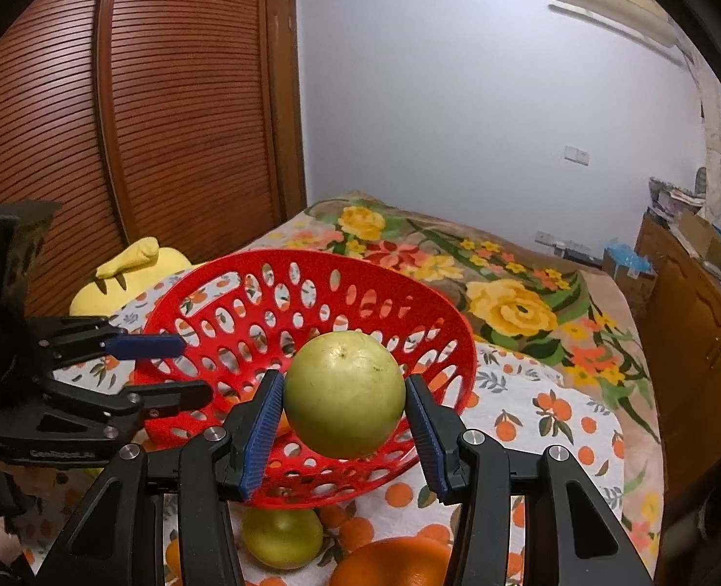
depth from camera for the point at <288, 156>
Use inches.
It's roughly 79.0 in from the lens.

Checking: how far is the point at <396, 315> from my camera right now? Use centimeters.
Around 26.5 cm.

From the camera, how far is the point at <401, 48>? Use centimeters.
The camera is 146.6 cm from the point at <401, 48>.

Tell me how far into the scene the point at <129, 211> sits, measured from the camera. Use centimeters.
Maybe 67.6 cm.

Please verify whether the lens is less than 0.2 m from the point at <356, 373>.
yes

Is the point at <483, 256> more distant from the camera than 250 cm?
no

